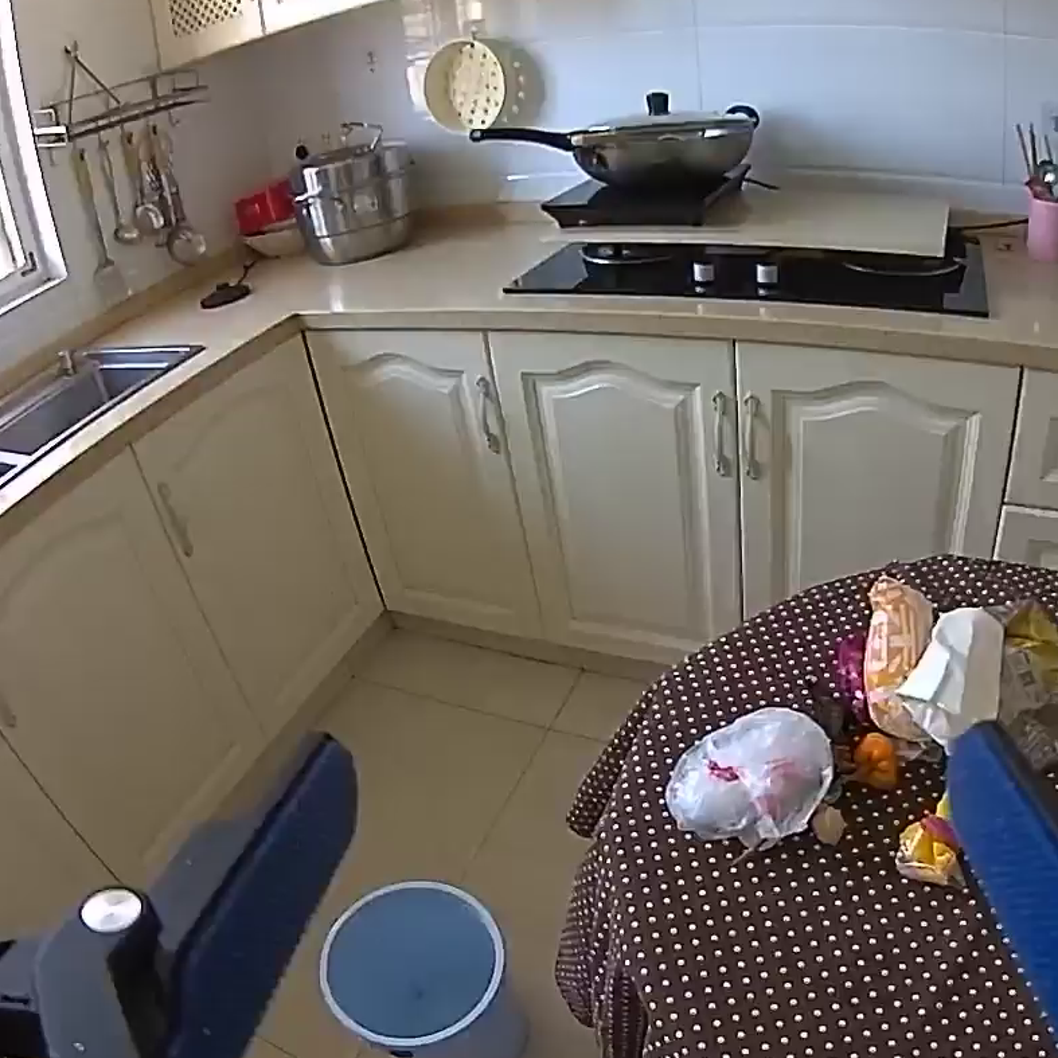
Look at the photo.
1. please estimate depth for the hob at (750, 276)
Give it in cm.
121.9 centimeters.
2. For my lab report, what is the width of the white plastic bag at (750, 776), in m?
0.117 meters.
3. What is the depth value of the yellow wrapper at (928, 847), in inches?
18.8 inches.
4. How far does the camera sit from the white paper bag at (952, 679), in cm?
52.1 centimeters.
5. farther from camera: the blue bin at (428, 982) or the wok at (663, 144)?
The wok.
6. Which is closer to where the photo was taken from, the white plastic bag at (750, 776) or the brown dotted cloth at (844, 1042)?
The brown dotted cloth.
